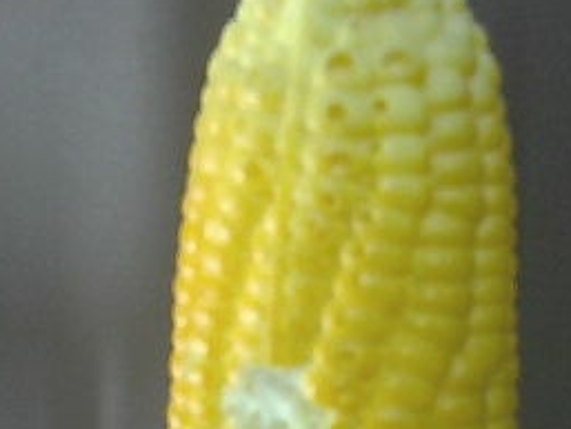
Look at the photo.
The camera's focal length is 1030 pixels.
Q: Please tell me the depth of the point at (76, 387) as seen from the camera. In cm, please. Just the number.
A: 16.8
Q: distance camera the point at (429, 392)
In cm, please. Just the number.
A: 11.8
Q: Looking at this photo, what's the depth of the point at (165, 216), in cm? Just the number.
A: 16.2
Q: Does the point at (287, 147) appear deeper in the image than the point at (136, 427)?
A: No.
Q: How far does the camera sit from the point at (289, 41), in cm? Just the number.
A: 11.9
